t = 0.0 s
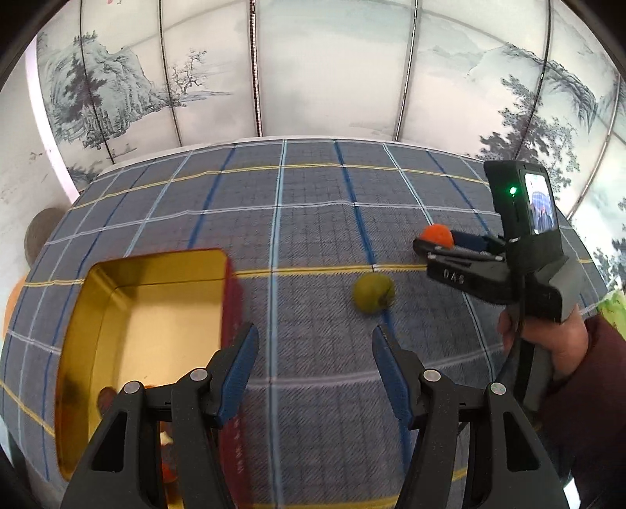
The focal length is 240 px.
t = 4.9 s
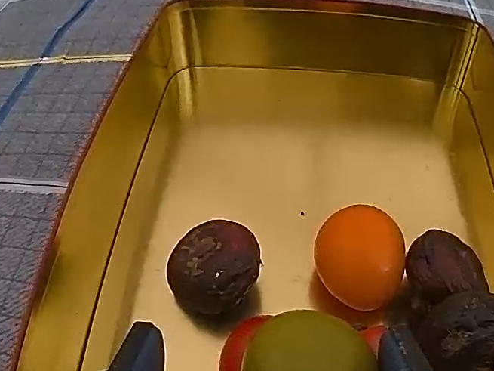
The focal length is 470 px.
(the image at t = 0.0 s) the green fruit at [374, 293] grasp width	4 cm
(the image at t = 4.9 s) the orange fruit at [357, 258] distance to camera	16 cm
